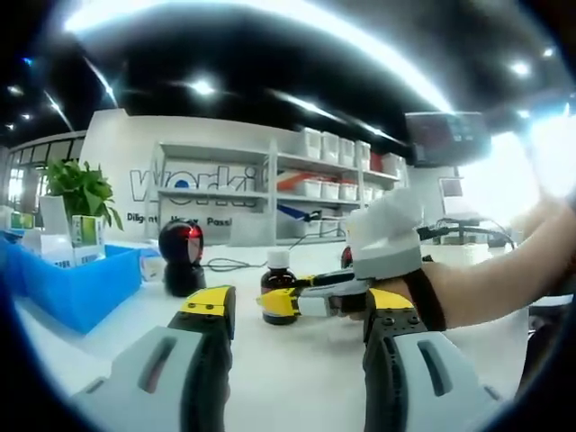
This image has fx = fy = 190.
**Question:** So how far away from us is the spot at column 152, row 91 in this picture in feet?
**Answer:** 5.4 ft

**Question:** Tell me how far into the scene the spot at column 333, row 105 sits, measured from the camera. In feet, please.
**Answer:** 8.4 ft

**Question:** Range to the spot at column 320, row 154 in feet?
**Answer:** 8.8 ft

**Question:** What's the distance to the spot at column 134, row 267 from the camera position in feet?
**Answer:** 0.8 ft

